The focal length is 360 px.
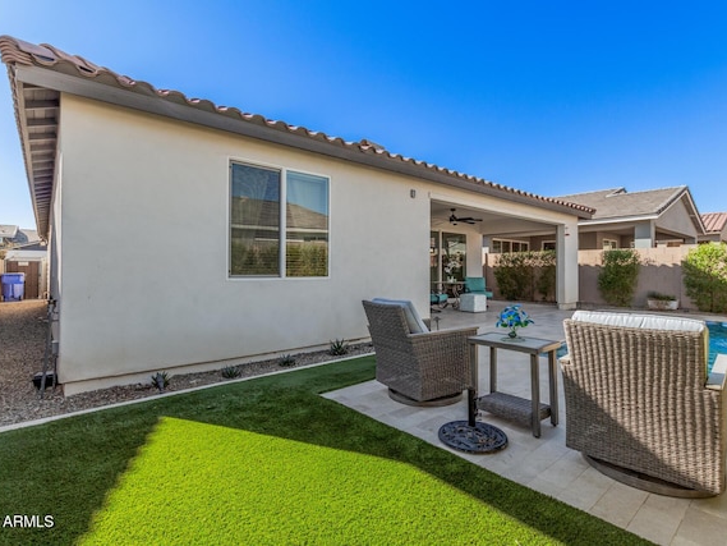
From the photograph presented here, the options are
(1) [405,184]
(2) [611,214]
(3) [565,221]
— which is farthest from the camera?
(2) [611,214]

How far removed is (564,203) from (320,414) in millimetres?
11338

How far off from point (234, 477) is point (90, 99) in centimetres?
469

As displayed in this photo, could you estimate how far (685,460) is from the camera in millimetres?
2293

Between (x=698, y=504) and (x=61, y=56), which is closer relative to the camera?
(x=698, y=504)

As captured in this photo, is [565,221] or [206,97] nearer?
[206,97]

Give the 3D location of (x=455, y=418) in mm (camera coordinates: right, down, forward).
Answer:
(979, 1541, 3794)

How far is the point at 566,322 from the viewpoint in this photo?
2.72 metres

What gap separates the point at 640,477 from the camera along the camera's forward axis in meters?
2.56

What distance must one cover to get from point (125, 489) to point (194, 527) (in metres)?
0.75

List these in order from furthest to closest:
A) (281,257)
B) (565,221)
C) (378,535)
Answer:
(565,221), (281,257), (378,535)

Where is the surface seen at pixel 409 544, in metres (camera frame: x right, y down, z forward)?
(0.26, 1.52, 2.02)

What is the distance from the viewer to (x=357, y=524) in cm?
219

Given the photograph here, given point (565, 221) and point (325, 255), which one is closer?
point (325, 255)

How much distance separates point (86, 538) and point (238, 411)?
1948 mm

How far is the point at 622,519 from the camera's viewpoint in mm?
2202

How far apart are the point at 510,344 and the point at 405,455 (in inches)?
61.1

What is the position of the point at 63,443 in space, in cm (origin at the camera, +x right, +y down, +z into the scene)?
(-266, 151, 327)

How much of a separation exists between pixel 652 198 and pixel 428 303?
15.7 m

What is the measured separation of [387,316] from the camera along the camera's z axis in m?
4.13

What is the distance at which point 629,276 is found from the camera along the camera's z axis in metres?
13.9

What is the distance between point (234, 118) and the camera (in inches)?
209

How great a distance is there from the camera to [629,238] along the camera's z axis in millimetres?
20489
